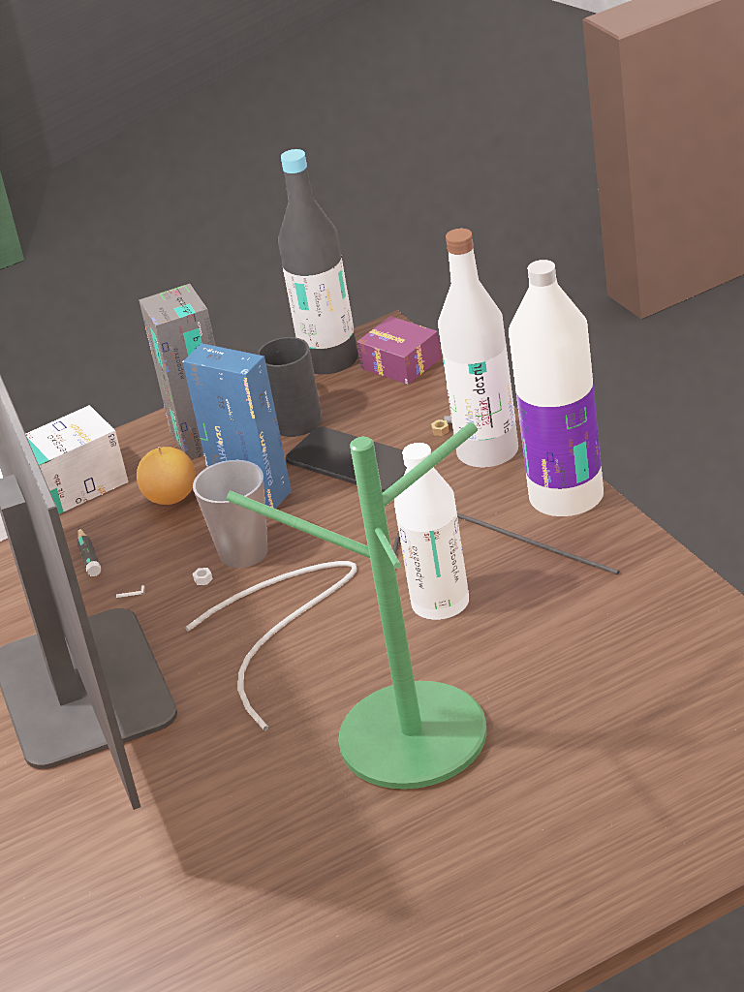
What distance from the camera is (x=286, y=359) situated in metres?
2.798

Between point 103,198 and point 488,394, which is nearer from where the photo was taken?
point 488,394

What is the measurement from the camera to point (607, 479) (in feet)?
13.372

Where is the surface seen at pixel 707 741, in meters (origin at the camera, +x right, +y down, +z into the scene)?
(0.340, 0.248, 2.254)

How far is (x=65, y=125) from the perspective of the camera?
5364mm

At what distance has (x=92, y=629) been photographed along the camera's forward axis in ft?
8.279

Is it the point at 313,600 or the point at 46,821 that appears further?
the point at 313,600

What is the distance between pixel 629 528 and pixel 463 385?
0.260 m

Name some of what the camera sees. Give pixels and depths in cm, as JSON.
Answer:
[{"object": "nut", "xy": [202, 576], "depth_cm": 257.2}]

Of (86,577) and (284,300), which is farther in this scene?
(284,300)

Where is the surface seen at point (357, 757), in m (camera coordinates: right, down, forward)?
(-0.014, 0.268, 2.287)

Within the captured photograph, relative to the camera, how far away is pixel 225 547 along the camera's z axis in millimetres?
2574

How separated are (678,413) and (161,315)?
5.723 ft

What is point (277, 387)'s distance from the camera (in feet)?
9.021

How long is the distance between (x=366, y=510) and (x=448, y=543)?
29.9cm

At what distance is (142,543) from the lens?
265.6 centimetres

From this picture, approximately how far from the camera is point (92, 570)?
2.611 metres

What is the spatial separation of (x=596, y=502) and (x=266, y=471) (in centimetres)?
39.0
